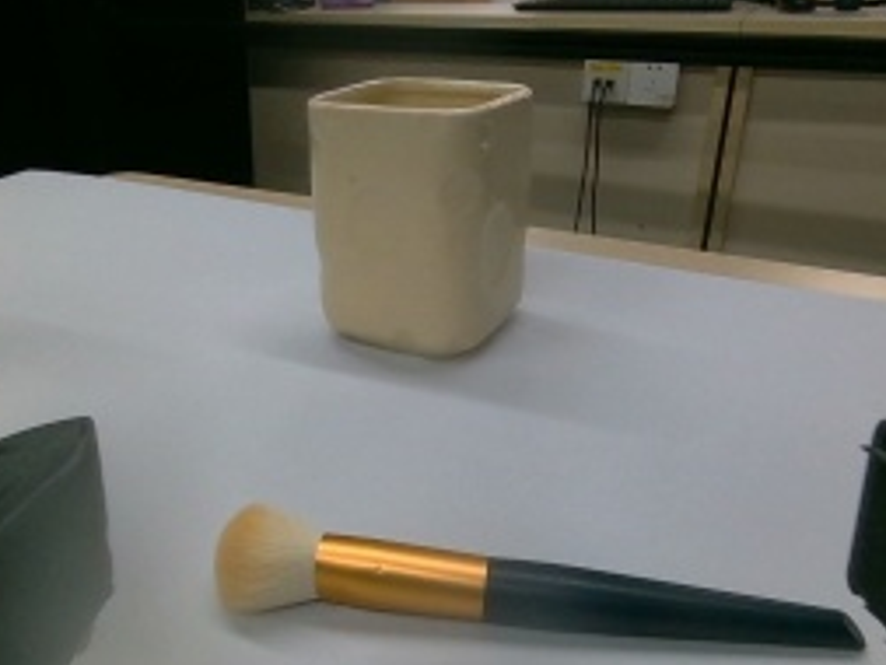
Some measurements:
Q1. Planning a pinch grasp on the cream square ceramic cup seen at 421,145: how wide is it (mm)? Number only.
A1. 93

